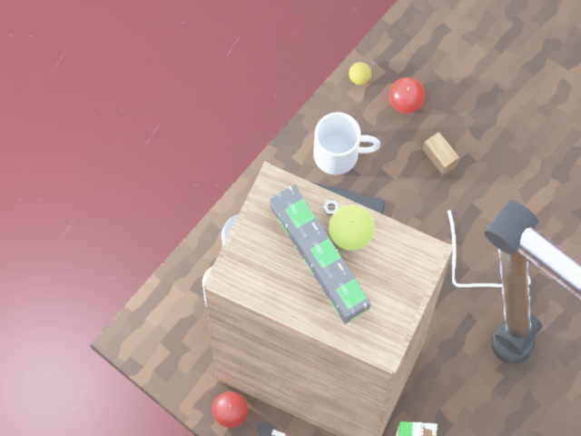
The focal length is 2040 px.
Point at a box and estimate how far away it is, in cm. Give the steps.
Location: (320, 253)
Opposite edges: (280, 192), (359, 316)
Size in the image = √((359 − 280)² + (316 − 192)²) = 147 px
Physical size ≈ 20.8 cm
Depth = focal length × physical size / size in the image = 2040 × 20.8 / 147 = 288.7 cm
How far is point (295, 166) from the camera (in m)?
3.594
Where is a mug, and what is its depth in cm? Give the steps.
Location: (339, 143)
Opposite edges: (318, 123), (356, 161)
Size in the image = √((356 − 318)² + (161 − 123)²) = 54 px
Physical size ≈ 9.6 cm
Depth = focal length × physical size / size in the image = 2040 × 9.6 / 54 = 362.7 cm
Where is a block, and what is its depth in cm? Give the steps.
Location: (440, 153)
Opposite edges: (429, 139), (452, 167)
Size in the image = √((452 − 429)² + (167 − 139)²) = 36 px
Physical size ≈ 6.4 cm
Depth = focal length × physical size / size in the image = 2040 × 6.4 / 36 = 362.7 cm
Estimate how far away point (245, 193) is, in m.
3.580
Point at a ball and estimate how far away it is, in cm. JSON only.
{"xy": [359, 73], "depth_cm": 360.4}
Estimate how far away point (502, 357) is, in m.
3.470
